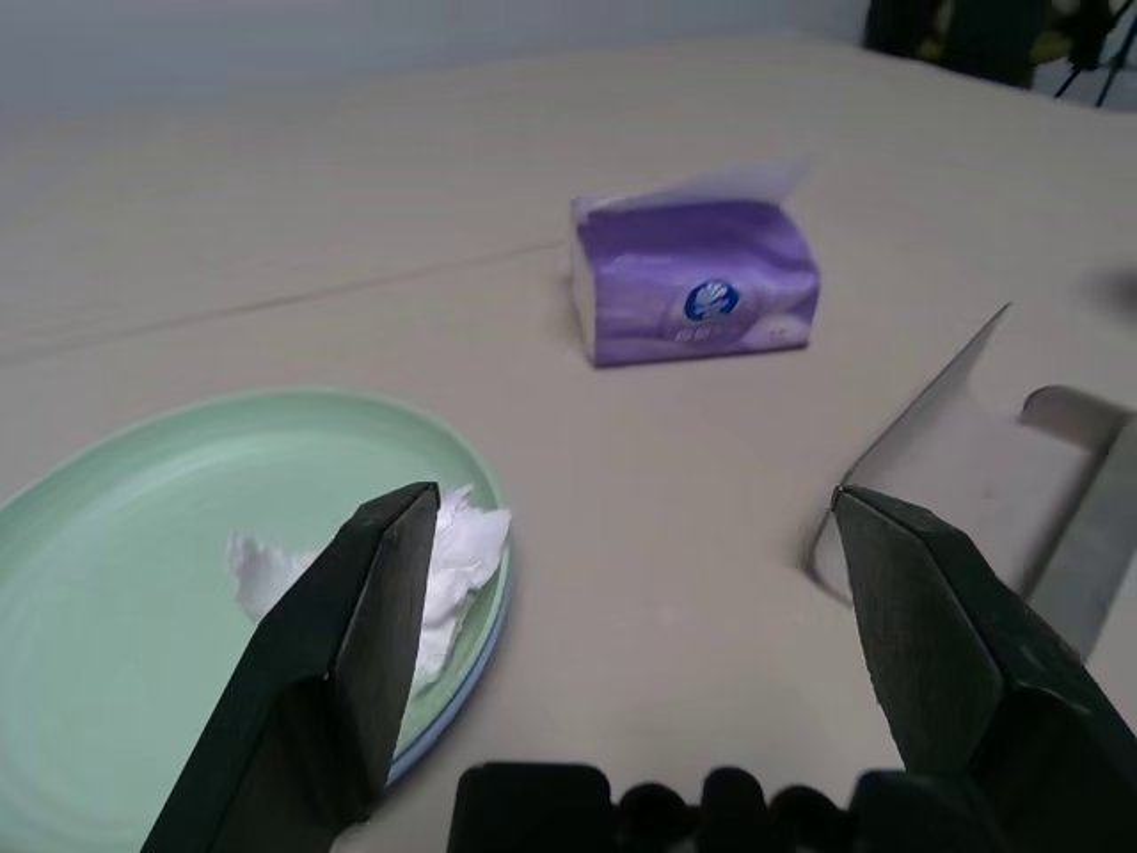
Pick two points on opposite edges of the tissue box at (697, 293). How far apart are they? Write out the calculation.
Actual size ≈ 8.8 cm
Endpoints: (682, 184), (706, 356)
Size in the image = √((706 - 682)² + (356 - 184)²) = 174 px
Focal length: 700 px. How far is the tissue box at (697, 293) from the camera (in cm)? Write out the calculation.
Depth = focal length × actual size / size in the image = 700 × 8.8 / 174 = 35.4 cm
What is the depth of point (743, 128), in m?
0.672
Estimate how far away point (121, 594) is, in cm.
23.9
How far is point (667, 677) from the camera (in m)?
0.224
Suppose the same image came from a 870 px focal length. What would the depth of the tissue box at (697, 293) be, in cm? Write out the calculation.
Depth = focal length × actual size / size in the image = 870 × 8.8 / 174 = 44.0 cm
